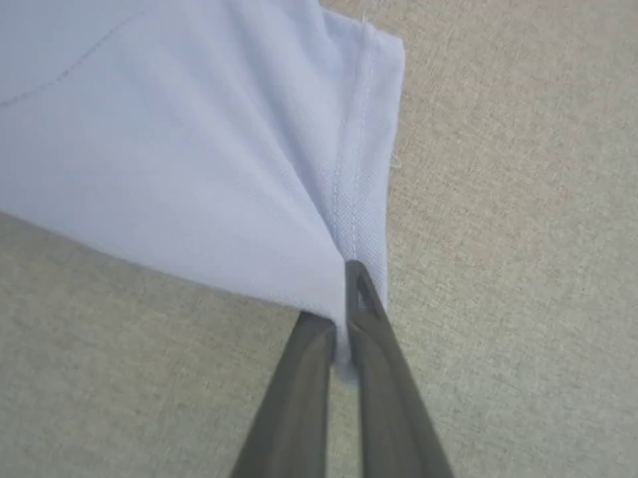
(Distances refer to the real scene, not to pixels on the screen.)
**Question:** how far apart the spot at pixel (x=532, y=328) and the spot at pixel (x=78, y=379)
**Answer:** Approximately 17.8 cm

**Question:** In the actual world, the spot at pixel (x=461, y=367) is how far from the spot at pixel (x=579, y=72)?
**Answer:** Approximately 17.5 cm

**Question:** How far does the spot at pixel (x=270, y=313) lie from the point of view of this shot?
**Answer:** Approximately 12.3 cm

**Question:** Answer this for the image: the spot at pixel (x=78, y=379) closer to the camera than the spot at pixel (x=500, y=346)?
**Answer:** Yes

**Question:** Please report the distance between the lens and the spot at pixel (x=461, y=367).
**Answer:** Approximately 13.2 cm

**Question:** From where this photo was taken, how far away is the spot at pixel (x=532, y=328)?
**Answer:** Approximately 13.8 cm

